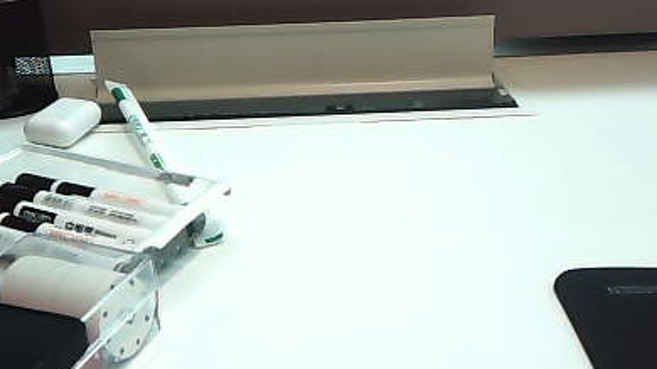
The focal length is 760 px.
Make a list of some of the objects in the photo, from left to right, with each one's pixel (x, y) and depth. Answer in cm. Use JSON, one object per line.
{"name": "white marker pen", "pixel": [37, 182], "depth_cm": 47.7}
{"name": "white marker pen", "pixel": [209, 231], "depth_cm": 44.9}

